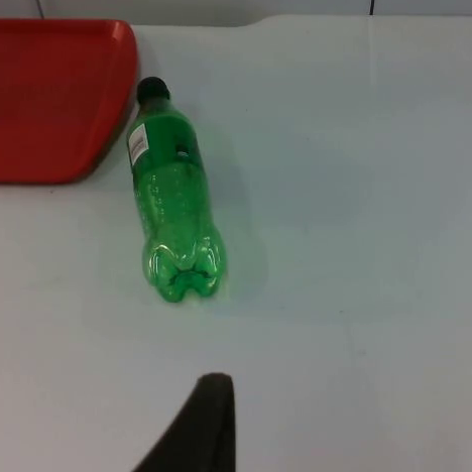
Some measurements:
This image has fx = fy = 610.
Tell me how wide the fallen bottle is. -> ~6.0 cm
